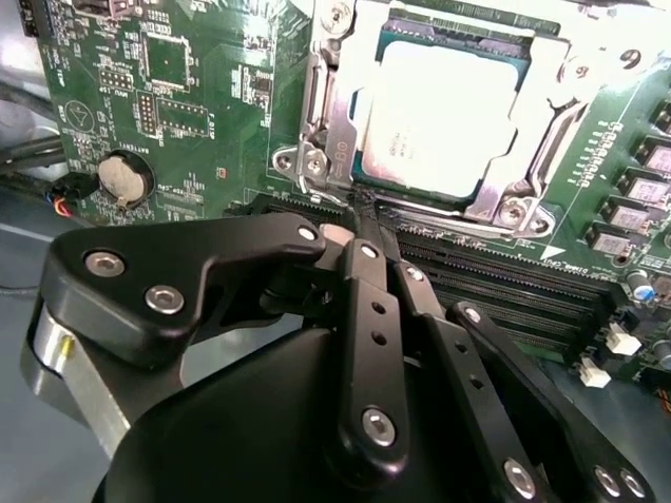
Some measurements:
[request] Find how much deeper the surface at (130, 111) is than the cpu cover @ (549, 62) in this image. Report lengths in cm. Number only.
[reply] 4.3
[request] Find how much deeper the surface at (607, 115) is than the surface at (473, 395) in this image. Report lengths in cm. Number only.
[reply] 4.4
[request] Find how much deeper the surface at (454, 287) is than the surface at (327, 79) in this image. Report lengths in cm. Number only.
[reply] 3.9
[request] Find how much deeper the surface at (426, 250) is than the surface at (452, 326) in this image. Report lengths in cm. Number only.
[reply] 6.0
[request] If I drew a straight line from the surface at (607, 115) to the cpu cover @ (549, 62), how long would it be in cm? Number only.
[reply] 2.6
